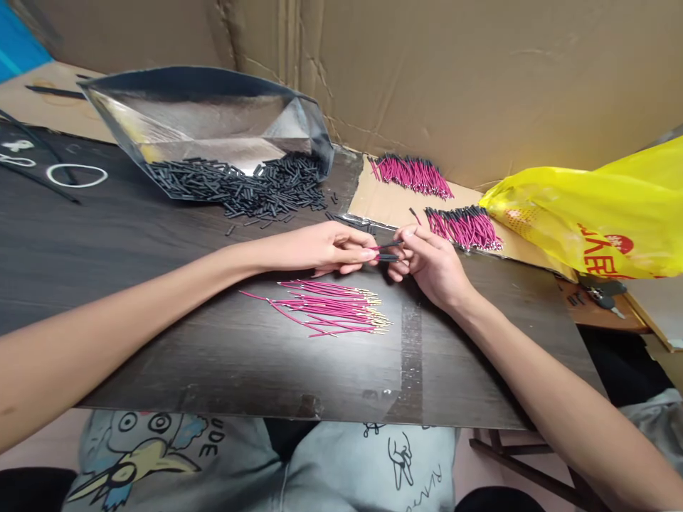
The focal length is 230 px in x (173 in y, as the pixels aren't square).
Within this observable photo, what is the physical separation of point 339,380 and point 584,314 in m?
0.42

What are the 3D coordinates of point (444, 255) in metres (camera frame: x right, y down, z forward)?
(0.103, -0.001, 0.212)

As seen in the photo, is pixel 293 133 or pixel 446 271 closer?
pixel 446 271

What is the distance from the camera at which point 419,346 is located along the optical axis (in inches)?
9.35

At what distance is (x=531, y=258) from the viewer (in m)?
0.34

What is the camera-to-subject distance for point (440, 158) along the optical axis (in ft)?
1.32

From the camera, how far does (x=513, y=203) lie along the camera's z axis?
36.5cm

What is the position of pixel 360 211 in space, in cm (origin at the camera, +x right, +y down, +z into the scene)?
(3.0, -9.0, 33.9)

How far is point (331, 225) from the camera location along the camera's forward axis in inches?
9.07

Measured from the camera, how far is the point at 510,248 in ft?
1.12

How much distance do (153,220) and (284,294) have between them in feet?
0.60

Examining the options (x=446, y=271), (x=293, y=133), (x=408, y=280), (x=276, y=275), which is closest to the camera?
(x=446, y=271)

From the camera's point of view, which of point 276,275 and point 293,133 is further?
point 293,133

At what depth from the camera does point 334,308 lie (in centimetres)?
24.4

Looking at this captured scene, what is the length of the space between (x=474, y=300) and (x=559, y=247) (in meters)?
0.26

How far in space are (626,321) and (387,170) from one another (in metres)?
0.55

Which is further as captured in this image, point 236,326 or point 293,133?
point 293,133

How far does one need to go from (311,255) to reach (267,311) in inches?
3.56

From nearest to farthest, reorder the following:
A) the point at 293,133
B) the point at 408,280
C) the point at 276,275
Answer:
the point at 276,275
the point at 408,280
the point at 293,133

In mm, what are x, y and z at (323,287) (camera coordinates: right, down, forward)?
(-20, 47, 260)

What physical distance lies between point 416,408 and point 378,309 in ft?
0.40

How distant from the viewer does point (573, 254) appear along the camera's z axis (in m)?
0.31

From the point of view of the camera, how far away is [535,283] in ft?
1.06
